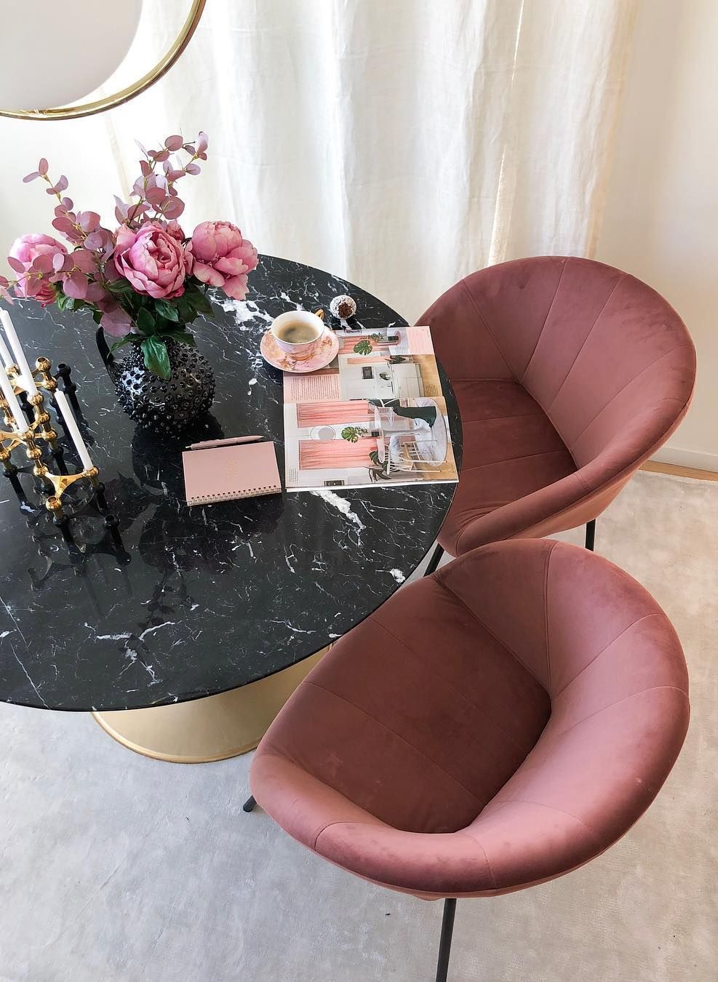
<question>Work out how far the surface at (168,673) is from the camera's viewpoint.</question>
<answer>5.2 ft, roughly.</answer>
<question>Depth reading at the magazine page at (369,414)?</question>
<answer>Close to 6.3 ft.</answer>
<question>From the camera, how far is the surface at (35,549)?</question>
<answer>Approximately 5.7 ft.</answer>
